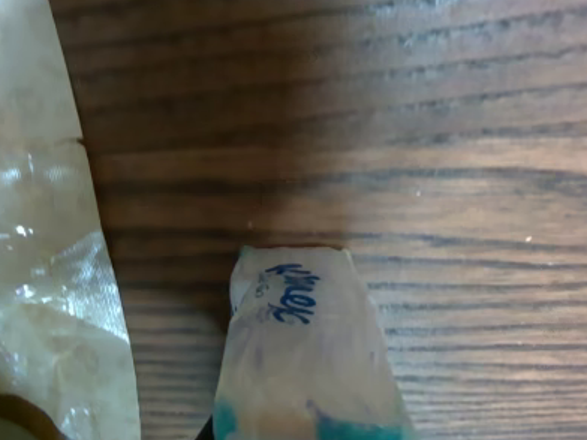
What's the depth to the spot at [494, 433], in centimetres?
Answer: Close to 12 centimetres.
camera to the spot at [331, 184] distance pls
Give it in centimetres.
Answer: The depth is 9 centimetres.
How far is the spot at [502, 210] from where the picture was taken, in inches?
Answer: The spot at [502, 210] sits about 4 inches away.
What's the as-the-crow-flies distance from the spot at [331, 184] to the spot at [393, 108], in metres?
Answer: The distance is about 0.02 metres.
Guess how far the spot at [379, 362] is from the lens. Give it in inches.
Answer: I'd say 3 inches.
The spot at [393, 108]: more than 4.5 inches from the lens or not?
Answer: No.
